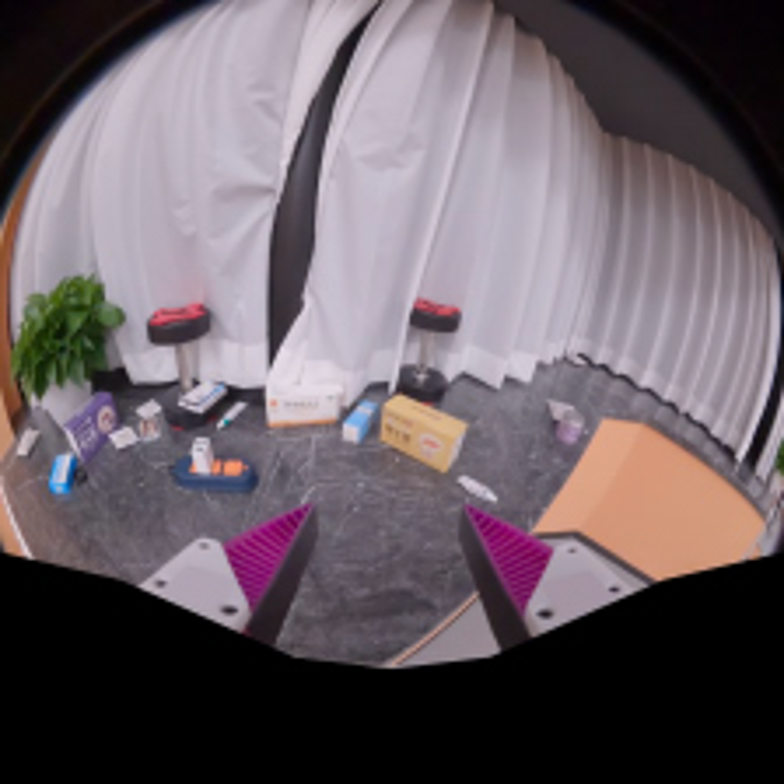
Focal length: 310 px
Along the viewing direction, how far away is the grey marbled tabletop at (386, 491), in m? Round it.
0.57

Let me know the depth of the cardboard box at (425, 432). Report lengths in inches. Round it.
24

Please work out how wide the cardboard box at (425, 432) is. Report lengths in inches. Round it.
4

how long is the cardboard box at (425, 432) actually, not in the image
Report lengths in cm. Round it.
18

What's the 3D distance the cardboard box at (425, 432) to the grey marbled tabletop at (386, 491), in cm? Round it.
15

